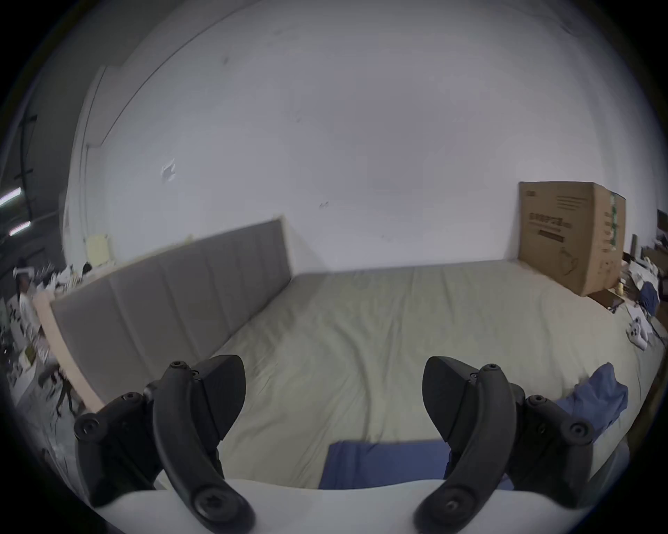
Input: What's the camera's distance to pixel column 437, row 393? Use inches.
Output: 3.0 inches
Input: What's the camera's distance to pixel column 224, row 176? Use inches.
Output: 44.8 inches
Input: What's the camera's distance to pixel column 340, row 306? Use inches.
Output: 29.7 inches
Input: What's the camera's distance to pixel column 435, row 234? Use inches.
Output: 40.3 inches
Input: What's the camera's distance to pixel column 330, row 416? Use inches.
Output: 12.4 inches
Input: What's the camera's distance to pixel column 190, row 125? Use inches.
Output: 40.8 inches
